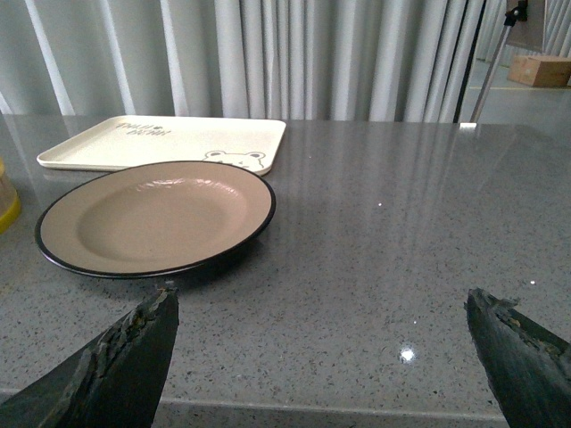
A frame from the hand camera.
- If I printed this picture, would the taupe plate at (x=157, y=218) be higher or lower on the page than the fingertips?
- Higher.
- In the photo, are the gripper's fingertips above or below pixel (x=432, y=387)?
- Above.
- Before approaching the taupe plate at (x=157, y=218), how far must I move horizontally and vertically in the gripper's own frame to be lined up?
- 150 mm left / 126 mm down.
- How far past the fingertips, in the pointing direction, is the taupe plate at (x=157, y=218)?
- About 261 mm.
